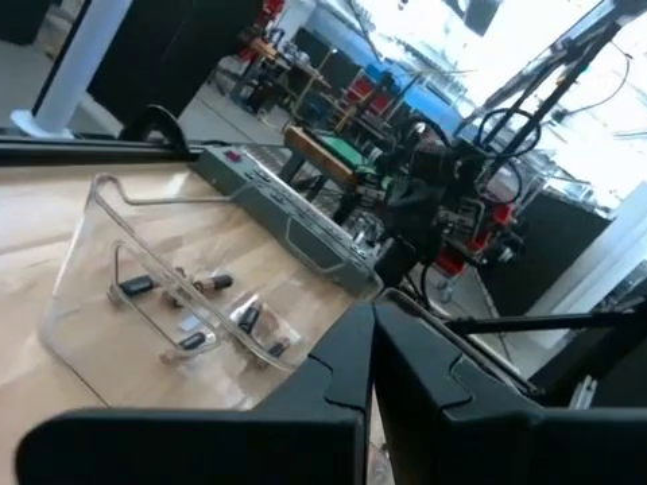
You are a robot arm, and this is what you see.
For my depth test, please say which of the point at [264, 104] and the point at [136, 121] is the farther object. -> the point at [264, 104]
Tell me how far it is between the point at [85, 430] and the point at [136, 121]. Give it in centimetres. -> 71cm
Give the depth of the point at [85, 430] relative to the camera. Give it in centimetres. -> 3cm
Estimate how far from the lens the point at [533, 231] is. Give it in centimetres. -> 463cm
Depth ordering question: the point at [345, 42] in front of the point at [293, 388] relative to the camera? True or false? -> false
